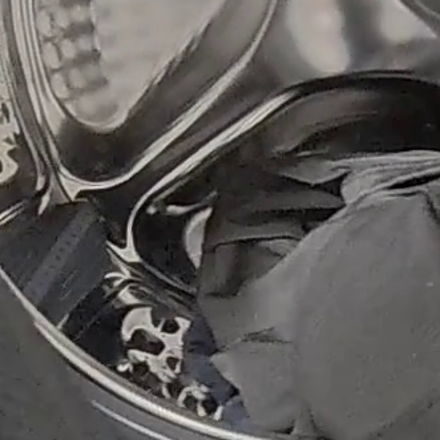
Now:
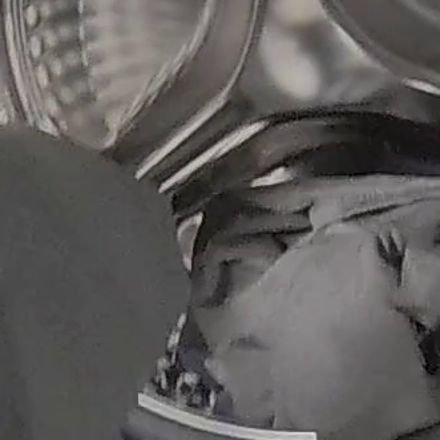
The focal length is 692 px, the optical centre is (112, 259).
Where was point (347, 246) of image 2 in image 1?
[391, 213]
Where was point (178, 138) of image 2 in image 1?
[189, 119]
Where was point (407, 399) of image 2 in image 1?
out of view
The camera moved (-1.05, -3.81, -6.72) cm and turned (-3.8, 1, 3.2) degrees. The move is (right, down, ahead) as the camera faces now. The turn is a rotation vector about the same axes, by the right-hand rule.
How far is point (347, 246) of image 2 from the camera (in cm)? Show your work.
In image 1: (391, 213)
Lens distortion: too large to triangulate
Depth ~ 33.7 cm
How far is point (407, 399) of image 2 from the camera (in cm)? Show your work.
In image 1: out of view, so can't triangulate
Depth ~ 26.9 cm
